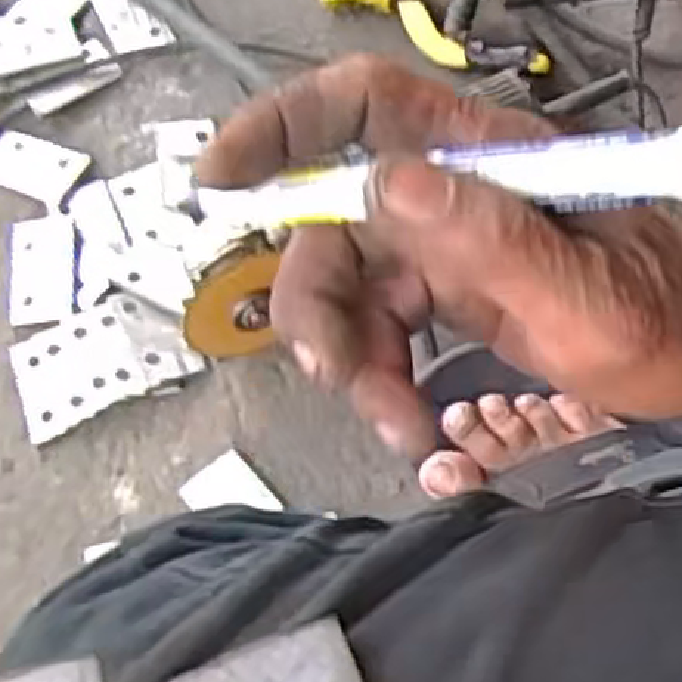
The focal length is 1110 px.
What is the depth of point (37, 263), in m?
0.705
